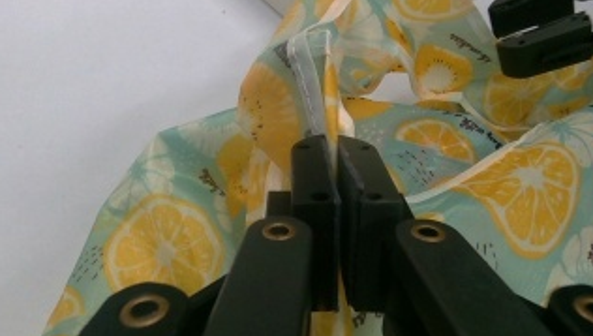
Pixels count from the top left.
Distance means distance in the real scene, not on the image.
Q: What's the spatial distance between pixel (402, 218) and pixel (117, 122)?
A: 208mm
Q: does pixel (12, 64) sit closer to the lens than pixel (190, 274) does
A: no
Q: Distance from pixel (243, 288) to pixel (196, 106)?
A: 213mm
Q: If you measured straight from pixel (12, 64) to pixel (190, 274) with a ruler, what would you get?
A: 187mm
Q: Is pixel (117, 122) in excess of 300mm from the lens?
A: no
Q: Estimate the distance from the camera to pixel (402, 218).
A: 85mm
Q: Please report the distance between the lens and pixel (364, 147).
A: 115mm
Q: the depth at pixel (196, 106)?
A: 260mm
